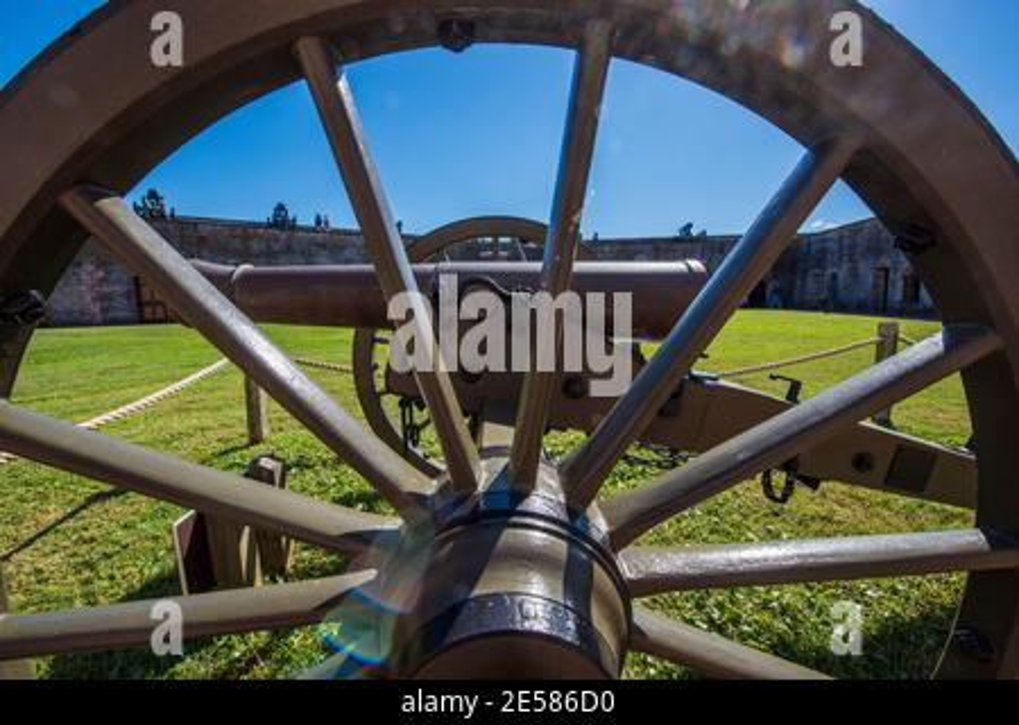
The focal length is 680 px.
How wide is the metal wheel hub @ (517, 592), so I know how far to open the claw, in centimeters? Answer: 21.9 centimeters or so.
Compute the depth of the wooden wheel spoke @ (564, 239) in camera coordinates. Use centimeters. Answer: Around 69.7 centimeters.
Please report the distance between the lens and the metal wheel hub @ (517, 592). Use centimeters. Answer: Depth: 63.8 centimeters.
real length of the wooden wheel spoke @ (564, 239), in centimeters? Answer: Looks like 47.2 centimeters.
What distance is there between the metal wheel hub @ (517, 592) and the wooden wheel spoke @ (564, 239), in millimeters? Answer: Around 349 millimeters.
